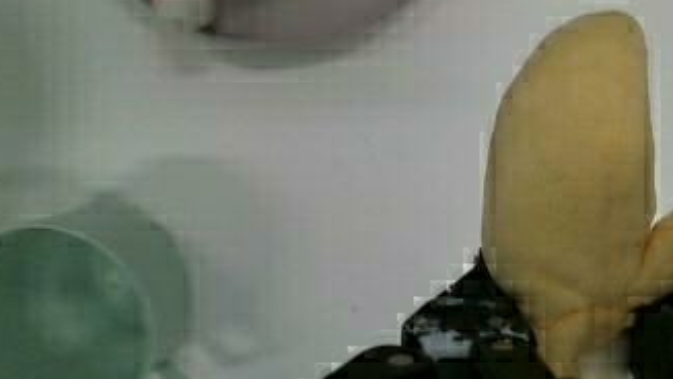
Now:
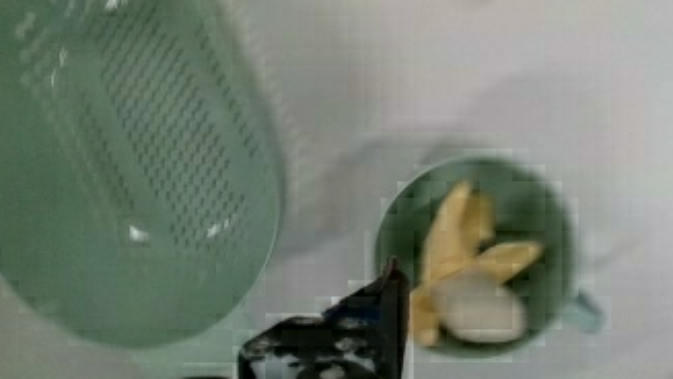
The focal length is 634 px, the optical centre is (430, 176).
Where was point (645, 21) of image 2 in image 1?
out of view
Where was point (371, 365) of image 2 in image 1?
on the gripper
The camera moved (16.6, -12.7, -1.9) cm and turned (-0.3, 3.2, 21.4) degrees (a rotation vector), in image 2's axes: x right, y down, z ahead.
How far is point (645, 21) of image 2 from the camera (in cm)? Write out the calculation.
Match in image 1: out of view, so can't triangulate
Depth ≈ 45.2 cm
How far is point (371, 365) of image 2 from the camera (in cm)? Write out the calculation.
Match in image 1: it moves with the camera, so can't triangulate
Depth ≈ 10.7 cm
